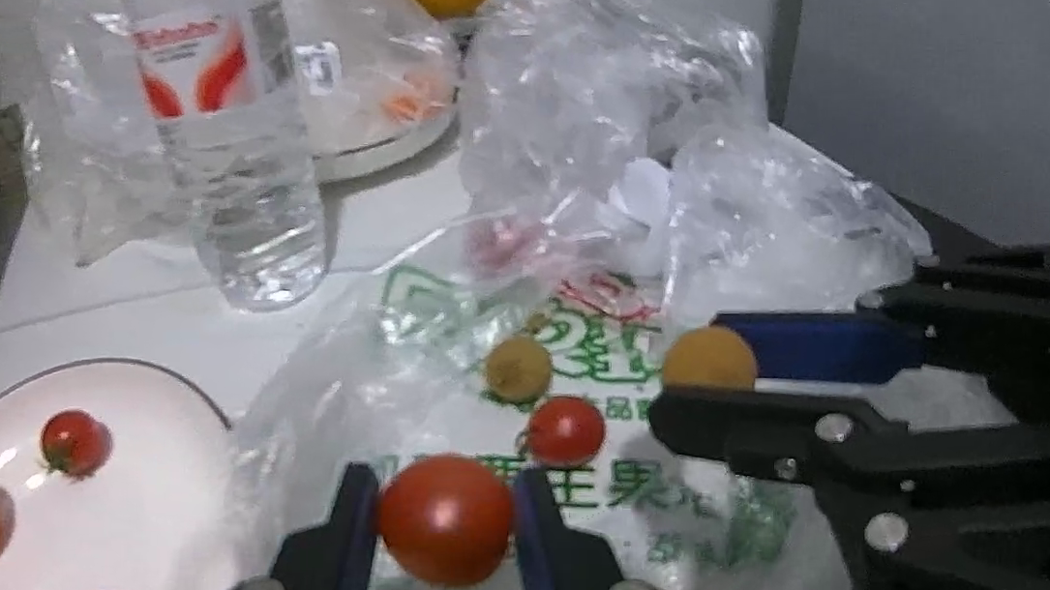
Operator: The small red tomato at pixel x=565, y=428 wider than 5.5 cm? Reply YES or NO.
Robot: NO
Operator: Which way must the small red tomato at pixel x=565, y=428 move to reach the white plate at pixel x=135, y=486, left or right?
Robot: left
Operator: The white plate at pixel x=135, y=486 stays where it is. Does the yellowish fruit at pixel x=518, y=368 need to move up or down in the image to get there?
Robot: down
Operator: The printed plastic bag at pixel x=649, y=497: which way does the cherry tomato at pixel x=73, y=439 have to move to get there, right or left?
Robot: right
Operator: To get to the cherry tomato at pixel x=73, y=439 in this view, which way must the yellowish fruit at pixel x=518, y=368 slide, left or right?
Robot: left
